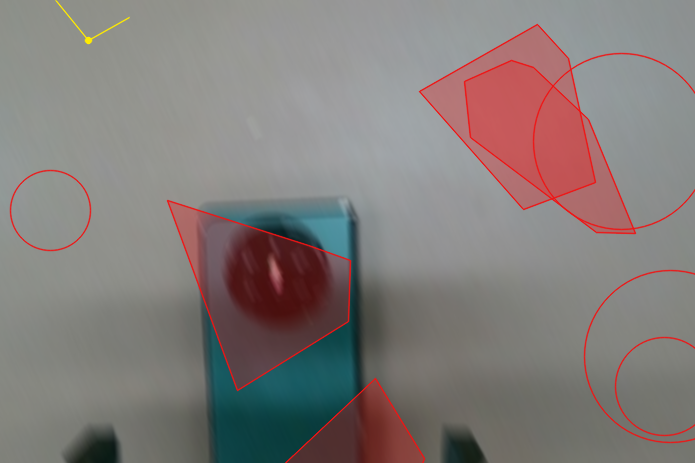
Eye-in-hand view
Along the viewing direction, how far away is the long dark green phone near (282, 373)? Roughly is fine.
Estimated at 10 inches.
